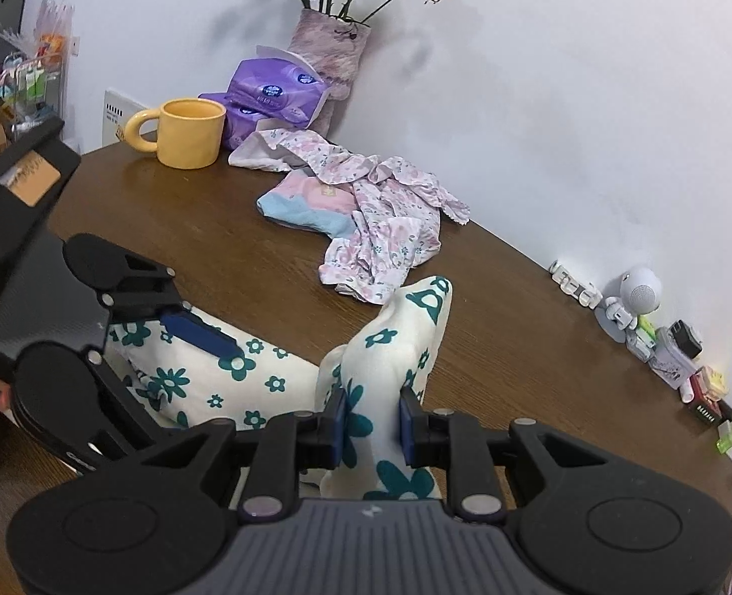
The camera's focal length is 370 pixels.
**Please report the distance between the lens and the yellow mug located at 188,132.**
~16.4 inches

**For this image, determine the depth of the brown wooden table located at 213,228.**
~15.3 inches

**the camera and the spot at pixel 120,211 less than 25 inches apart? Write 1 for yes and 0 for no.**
1

